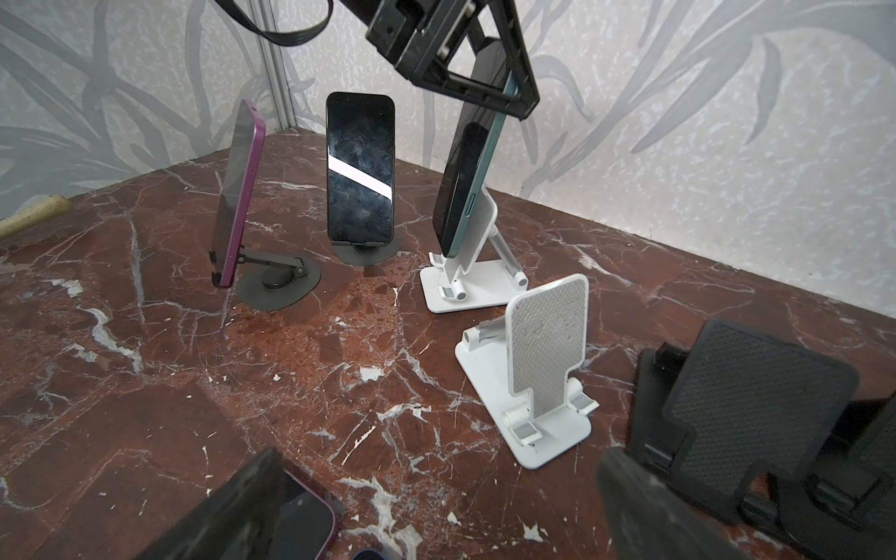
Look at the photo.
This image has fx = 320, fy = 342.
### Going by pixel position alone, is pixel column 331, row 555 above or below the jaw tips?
Pixel column 331, row 555 appears below the jaw tips in the camera image.

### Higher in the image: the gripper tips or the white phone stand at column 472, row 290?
In the image, the white phone stand at column 472, row 290 appears higher than the gripper tips.

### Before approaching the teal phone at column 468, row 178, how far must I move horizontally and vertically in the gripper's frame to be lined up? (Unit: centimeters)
To center the teal phone at column 468, row 178 on the tool axis, the gripper moves 2.1 cm to the right and 4.6 cm up.

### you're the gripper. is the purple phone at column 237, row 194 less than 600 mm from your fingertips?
yes

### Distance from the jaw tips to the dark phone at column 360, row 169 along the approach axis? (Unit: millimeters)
The dark phone at column 360, row 169 is 288 mm ahead.

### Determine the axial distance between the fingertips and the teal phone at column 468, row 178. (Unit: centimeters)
Close to 18.3 cm.

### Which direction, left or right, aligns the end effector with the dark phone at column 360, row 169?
My answer: left.

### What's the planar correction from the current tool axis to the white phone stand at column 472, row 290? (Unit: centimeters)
Move the gripper 3.5 cm to the right and 7.1 cm down.

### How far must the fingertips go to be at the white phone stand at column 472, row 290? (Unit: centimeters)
roughly 24.9 cm

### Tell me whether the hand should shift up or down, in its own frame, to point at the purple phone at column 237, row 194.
To aim directly at the purple phone at column 237, row 194, the end effector must shift, in its own frame, up.

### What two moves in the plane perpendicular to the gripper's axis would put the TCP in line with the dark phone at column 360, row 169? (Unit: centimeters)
Aligning the claw with the dark phone at column 360, row 169 in the gripper's own frame takes 8.6 cm to the left and 3.7 cm up.

